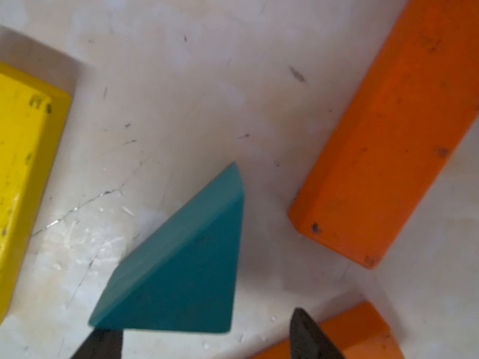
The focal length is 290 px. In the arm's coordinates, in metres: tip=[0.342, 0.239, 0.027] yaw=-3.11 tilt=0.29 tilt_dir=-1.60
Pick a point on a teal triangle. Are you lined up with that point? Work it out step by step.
Teal triangle: at (179, 264)
Where the gripper would land: (199, 298)
Error right in the picture ≈ -0.007 m
Error up in the picture ≈ 0.028 m
Picture right, in the arm's axes = (cos(yaw), sin(yaw)) = (cos(-3.11), sin(-3.11)) = (-1.000, -0.032)
Picture up, in the arm's axes = (-sin(yaw), cos(yaw)) = (0.032, -1.000)
Move = error right × picture right + error up × picture up = -0.007 × (-1.000, -0.032) + 0.028 × (0.032, -1.000) = (0.008, -0.028) m
Target = tip + move = (0.342, 0.239) + (0.008, -0.028) = (0.350, 0.211) m
Distance to move = √(0.008² + (-0.028)²) = 0.029 m
Lined up (within 0.02 m)? 0.029 ≥ 0.02, so no
